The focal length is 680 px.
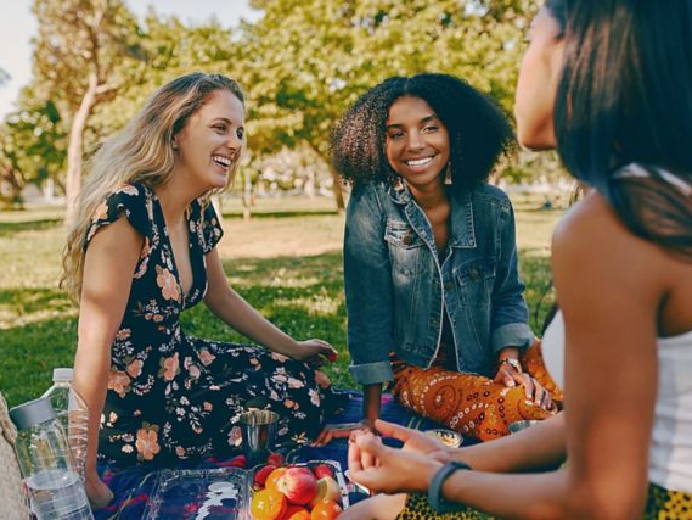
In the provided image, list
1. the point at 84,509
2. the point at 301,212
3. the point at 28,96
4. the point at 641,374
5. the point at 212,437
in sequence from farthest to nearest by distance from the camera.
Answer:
the point at 28,96 > the point at 301,212 > the point at 212,437 > the point at 84,509 > the point at 641,374

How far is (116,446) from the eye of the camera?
3444 mm

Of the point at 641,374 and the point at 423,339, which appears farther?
the point at 423,339

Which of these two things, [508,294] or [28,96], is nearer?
[508,294]

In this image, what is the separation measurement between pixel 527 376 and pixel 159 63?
910 inches

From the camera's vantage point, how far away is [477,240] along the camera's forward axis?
3.96 m

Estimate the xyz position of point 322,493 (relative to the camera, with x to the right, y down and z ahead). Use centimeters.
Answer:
(-10, 99, 288)

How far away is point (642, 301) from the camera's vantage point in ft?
4.13

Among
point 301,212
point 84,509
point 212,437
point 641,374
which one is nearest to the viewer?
point 641,374

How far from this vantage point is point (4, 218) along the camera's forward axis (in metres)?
33.8

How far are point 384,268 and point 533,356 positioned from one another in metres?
1.00

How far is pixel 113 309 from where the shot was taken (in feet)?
9.72

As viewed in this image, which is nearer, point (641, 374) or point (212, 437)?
point (641, 374)

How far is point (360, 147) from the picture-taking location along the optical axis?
391cm

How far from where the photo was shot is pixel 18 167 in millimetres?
46590

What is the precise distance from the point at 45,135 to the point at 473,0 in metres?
27.0

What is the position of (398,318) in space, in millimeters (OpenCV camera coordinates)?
(303, 339, 3935)

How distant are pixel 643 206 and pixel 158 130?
8.86ft

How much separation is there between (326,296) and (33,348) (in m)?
3.75

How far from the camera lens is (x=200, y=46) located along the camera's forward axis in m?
22.0

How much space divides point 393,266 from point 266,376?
0.96 m

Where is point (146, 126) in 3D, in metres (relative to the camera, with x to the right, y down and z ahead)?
(-1.03, -0.69, 3.48)

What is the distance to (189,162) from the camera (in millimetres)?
3537
